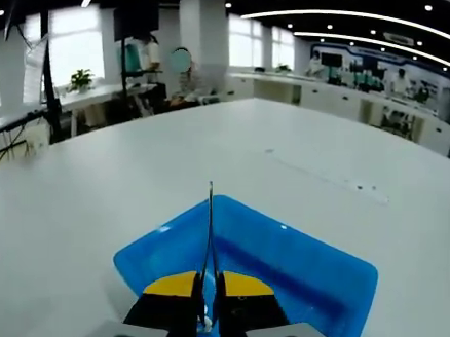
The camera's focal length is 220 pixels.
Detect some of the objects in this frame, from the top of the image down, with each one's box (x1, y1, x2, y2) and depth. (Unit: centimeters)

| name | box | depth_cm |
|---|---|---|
| black monitor | [114, 1, 159, 41] | 141.1 |
| black monitor | [321, 52, 342, 67] | 421.2 |
| black monitor | [363, 57, 378, 72] | 361.6 |
| green potted plant | [70, 69, 92, 92] | 248.7 |
| white cabinet | [223, 77, 254, 101] | 317.9 |
| white cabinet | [300, 85, 361, 121] | 206.9 |

